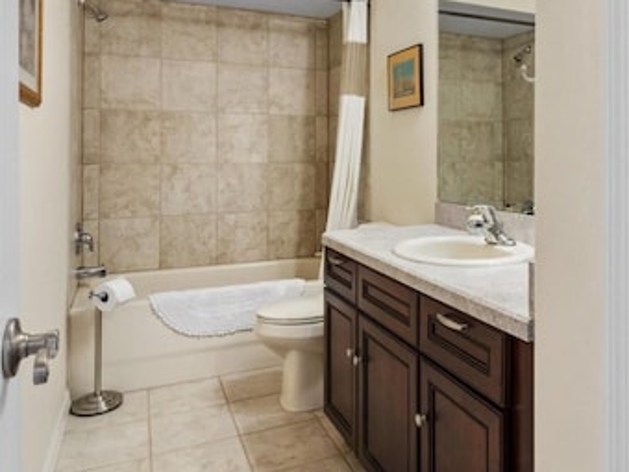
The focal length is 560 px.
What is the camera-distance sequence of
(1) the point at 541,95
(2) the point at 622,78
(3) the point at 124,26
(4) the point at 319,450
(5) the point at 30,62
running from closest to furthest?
(2) the point at 622,78 → (1) the point at 541,95 → (5) the point at 30,62 → (4) the point at 319,450 → (3) the point at 124,26

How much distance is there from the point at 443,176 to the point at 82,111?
7.45 ft

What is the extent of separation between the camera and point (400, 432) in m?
1.77

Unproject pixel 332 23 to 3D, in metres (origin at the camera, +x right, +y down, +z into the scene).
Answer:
(0.13, -1.52, 3.88)

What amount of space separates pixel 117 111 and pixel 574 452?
11.1 feet

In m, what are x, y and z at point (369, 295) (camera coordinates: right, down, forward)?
(0.20, 0.20, 1.96)

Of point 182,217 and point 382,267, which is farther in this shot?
point 182,217

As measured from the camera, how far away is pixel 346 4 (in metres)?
3.04

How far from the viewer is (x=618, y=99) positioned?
32.2 inches

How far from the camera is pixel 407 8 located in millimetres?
2649

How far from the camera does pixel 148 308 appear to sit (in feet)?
10.3

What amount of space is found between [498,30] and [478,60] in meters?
0.16

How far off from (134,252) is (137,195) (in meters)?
0.36

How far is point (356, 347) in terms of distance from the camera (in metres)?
2.08

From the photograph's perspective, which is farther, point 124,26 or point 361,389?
point 124,26

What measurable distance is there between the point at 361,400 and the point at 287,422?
2.31ft

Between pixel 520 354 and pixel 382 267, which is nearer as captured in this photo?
pixel 520 354

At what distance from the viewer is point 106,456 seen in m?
2.49

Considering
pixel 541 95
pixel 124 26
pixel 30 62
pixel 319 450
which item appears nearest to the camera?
pixel 541 95

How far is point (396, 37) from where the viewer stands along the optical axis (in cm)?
278

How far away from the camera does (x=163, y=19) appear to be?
145 inches

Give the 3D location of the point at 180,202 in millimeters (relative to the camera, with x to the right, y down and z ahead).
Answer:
(-843, -235, 3859)

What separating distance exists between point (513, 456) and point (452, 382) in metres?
0.24
